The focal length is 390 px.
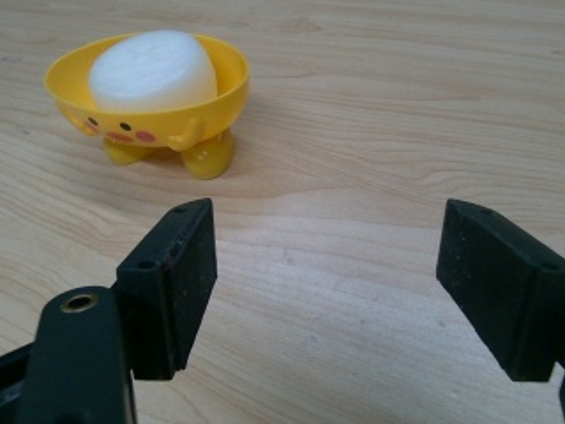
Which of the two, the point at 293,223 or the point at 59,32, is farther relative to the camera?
the point at 59,32

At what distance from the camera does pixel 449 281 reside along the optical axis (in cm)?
9.4

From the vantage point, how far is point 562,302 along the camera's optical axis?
66 millimetres

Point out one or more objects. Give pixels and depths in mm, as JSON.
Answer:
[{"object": "bowl", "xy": [163, 126], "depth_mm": 192}]

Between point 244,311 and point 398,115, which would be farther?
point 398,115

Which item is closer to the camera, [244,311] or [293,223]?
[244,311]

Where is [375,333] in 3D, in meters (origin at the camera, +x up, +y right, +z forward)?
(-0.052, 0.040, 0.163)

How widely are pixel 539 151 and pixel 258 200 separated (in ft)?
0.524

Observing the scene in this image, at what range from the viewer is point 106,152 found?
253 mm

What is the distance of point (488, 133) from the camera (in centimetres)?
22.2

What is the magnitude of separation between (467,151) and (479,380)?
126 millimetres

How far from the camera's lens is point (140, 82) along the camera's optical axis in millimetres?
193

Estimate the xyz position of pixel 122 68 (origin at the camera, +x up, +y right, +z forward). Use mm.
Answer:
(74, -82, 200)

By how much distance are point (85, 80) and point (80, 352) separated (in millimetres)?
228

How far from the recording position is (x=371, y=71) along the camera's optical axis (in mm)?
274

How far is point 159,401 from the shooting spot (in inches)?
6.31

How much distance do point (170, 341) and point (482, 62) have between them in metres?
0.281

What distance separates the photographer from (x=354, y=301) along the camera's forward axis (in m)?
0.173
